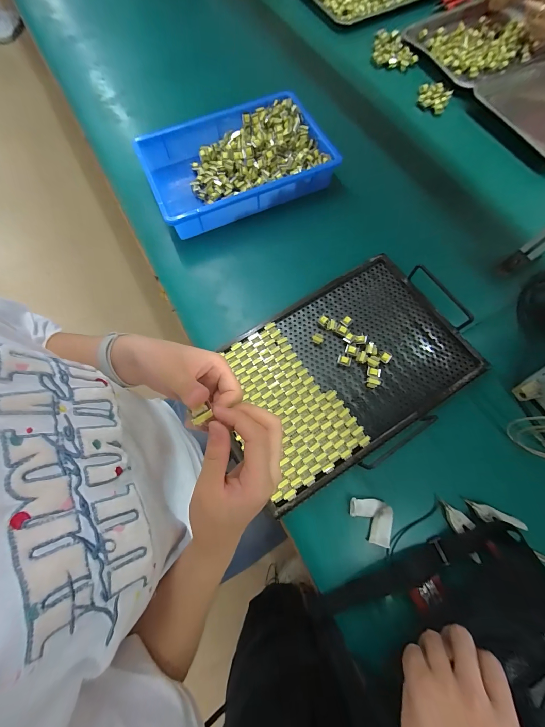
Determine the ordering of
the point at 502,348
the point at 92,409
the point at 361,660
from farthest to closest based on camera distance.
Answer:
the point at 502,348, the point at 361,660, the point at 92,409

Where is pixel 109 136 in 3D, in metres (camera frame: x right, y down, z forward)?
(-0.437, -0.607, 0.724)

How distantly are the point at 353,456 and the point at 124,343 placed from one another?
0.349m

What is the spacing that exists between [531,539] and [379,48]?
1086 mm

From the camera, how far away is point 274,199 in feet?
1.786

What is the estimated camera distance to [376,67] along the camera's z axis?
682 mm

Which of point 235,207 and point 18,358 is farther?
point 235,207

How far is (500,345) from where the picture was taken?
484 millimetres

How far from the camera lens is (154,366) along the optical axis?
0.256m

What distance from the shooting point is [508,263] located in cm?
50.6

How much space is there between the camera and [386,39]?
0.673 m

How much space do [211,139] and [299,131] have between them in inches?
7.59

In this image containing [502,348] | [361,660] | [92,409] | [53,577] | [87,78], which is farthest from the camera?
[87,78]

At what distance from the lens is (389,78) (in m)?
0.677

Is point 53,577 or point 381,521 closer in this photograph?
point 53,577

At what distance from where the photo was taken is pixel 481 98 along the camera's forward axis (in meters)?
0.621

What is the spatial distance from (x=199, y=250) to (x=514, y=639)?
29.34 inches

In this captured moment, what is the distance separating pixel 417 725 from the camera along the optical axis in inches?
9.26

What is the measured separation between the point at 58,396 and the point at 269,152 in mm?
580

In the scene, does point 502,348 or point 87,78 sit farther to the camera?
point 87,78

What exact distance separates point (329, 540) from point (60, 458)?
0.363 m

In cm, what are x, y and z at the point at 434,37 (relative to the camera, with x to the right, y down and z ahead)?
(40.9, -82.4, 68.5)

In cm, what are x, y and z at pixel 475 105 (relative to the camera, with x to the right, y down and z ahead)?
(47.3, -60.0, 63.0)
